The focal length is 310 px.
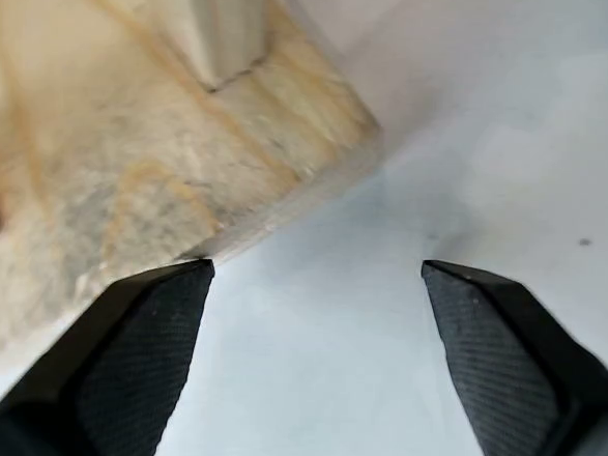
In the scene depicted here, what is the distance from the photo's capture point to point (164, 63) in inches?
3.99

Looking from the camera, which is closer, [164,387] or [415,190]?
[164,387]

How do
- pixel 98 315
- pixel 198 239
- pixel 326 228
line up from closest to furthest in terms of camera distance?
pixel 98 315
pixel 198 239
pixel 326 228

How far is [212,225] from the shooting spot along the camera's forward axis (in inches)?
3.46

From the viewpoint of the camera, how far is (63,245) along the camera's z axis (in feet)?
0.316

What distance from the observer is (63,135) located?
10.5cm

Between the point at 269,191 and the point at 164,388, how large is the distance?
5.4 cm

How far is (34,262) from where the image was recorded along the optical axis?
9.7 cm

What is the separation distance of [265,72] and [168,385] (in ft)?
0.282

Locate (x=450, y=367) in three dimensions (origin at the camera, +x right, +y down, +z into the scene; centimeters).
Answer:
(3.9, 3.7, 8.0)

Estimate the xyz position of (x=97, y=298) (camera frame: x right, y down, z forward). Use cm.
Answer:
(-4.4, 1.5, 6.7)

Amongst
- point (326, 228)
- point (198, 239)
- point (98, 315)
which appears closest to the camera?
point (98, 315)

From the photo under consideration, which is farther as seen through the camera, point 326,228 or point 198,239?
point 326,228

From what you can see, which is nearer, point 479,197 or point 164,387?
point 164,387

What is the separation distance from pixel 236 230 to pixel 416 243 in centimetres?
5.9

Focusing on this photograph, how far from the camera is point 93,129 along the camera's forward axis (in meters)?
0.103

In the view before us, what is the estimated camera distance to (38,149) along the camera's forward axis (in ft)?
0.346

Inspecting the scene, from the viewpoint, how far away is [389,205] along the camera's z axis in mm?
109

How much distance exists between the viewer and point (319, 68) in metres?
0.091

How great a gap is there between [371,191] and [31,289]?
0.363 ft

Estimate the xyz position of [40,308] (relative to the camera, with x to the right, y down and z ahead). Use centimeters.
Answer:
(-7.7, 2.4, 9.4)

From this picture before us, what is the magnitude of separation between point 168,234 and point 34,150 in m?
0.058

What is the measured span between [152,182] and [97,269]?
0.030 m
